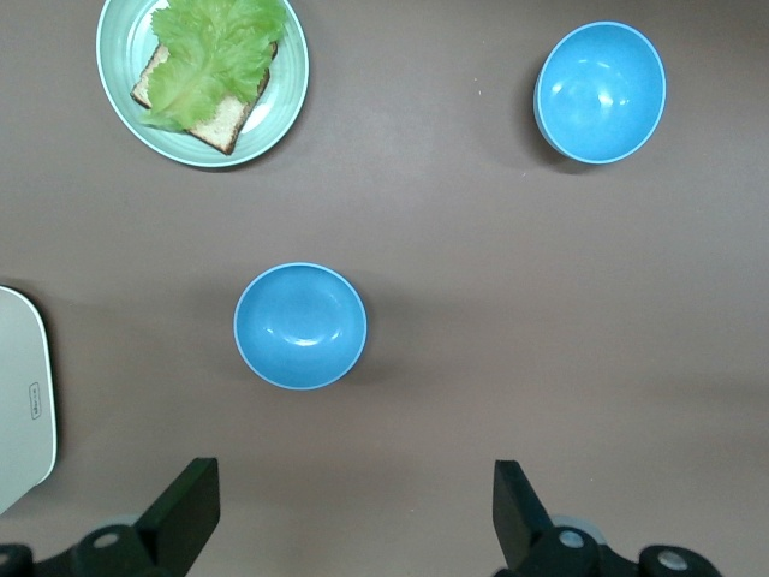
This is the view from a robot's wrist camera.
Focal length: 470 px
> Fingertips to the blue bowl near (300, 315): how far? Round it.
Approx. 37 cm
